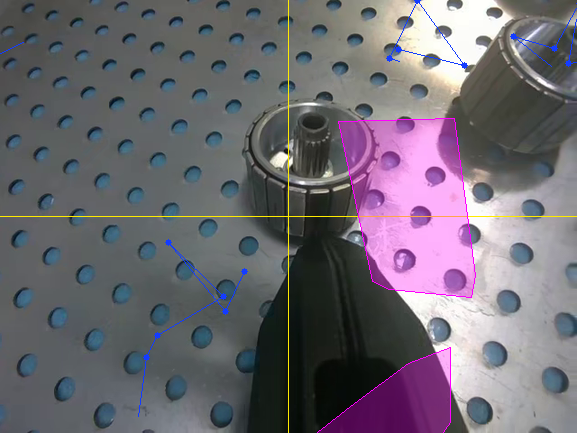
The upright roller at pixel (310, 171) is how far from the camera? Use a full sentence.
Measured from the camera, the upright roller at pixel (310, 171) is 0.104 metres away.
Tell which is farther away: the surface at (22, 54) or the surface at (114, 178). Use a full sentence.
Measured from the camera, the farther of the surface at (22, 54) and the surface at (114, 178) is the surface at (22, 54).
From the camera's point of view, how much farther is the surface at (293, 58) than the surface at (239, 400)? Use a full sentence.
How much farther the surface at (293, 58) is than the surface at (239, 400) from the camera: 0.044 metres.
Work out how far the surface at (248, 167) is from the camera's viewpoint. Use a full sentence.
The camera is separated from the surface at (248, 167) by 0.101 metres.
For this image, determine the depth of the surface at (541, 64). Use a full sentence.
Along the camera's viewing axis, the surface at (541, 64) is 0.110 metres out.
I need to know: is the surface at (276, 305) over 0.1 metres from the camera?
no
